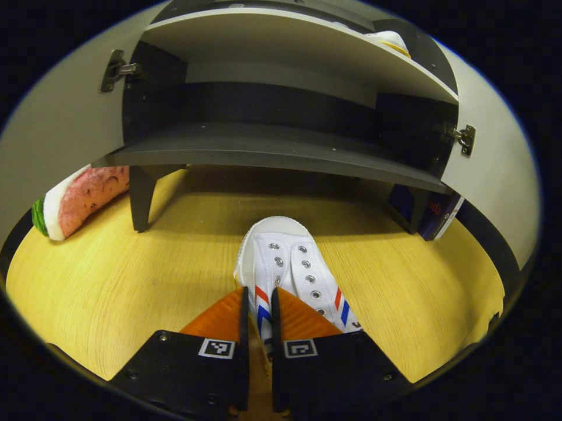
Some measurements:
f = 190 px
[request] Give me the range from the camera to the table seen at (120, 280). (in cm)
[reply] 14.4 cm
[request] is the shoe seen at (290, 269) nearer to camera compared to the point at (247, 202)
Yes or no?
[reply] Yes
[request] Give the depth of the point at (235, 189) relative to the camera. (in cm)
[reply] 34.9 cm
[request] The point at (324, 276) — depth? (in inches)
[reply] 6.1 in
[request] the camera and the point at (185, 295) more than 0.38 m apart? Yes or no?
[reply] No
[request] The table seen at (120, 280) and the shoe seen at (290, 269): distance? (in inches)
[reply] 7.8 in
